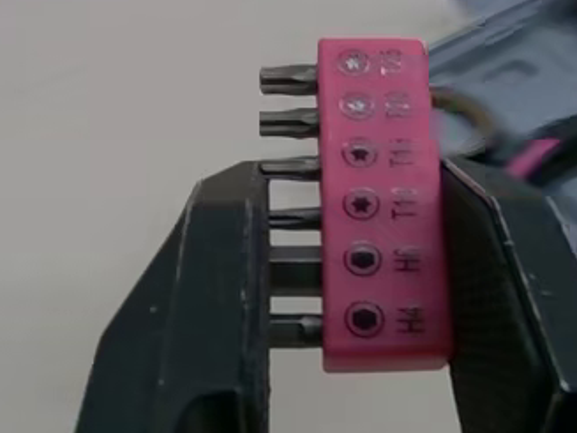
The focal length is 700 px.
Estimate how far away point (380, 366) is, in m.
0.081
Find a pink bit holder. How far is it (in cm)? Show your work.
Pixel: (382, 207)
Opposite edges: (322, 206), (440, 202)
Size in the image = √((440 − 322)² + (206 − 202)²) = 118 px
True size ≈ 1.5 cm
Depth = focal length × true size / size in the image = 700 × 1.5 / 118 = 8.9 cm
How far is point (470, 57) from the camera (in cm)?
27.0
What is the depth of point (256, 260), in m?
0.069
